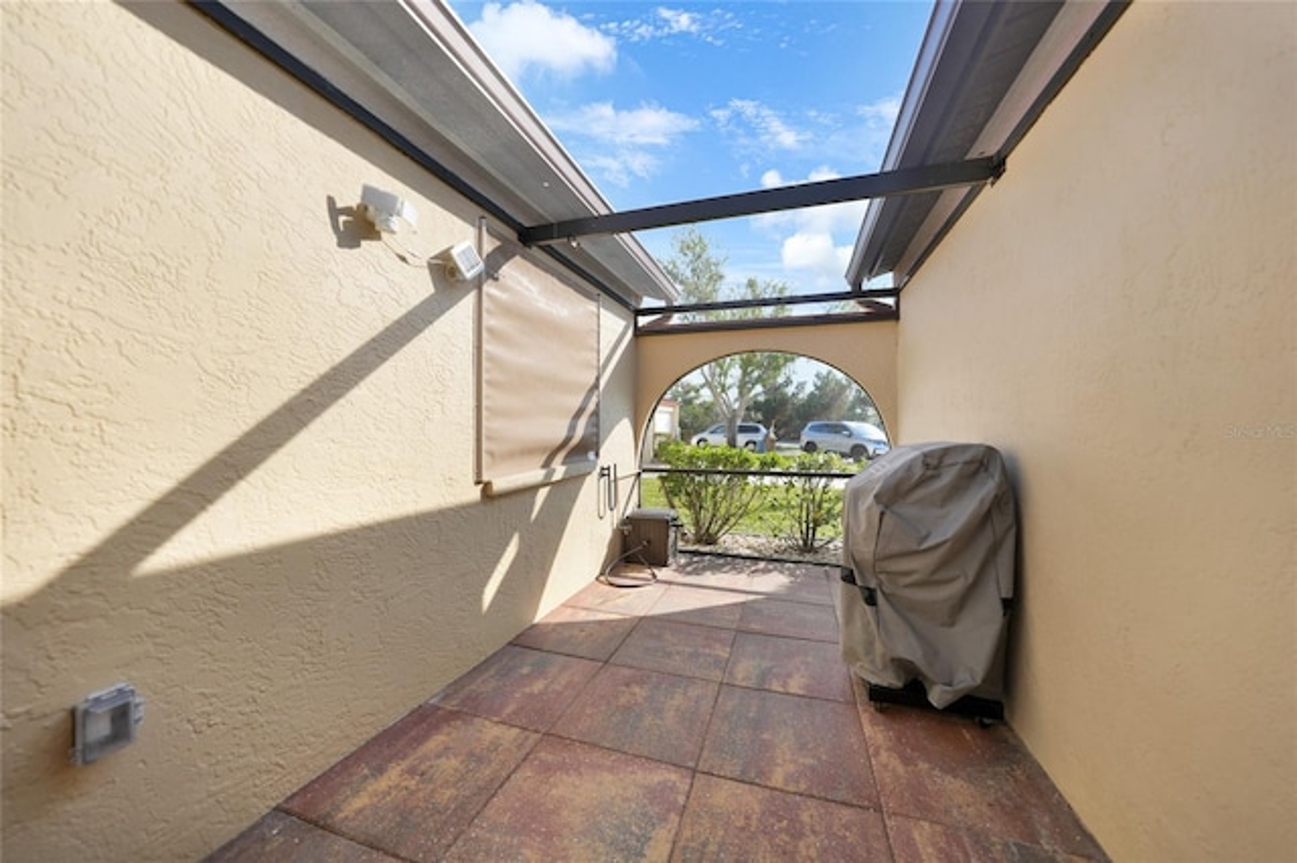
**Can I get the width of the gray grill cover at pixel (929, 570) (centimetres)? No need to be exact. Write numbers in words.**
seventy-one centimetres

**Report the longest visible dimension of the gray grill cover at pixel (929, 570). Use centimetres. No need to be exact. Write numbers in words.**
one hundred nine centimetres

**As seen in the photo, which lies farther from the camera: the roller shade at pixel (538, 373) or the gray grill cover at pixel (929, 570)?**
the roller shade

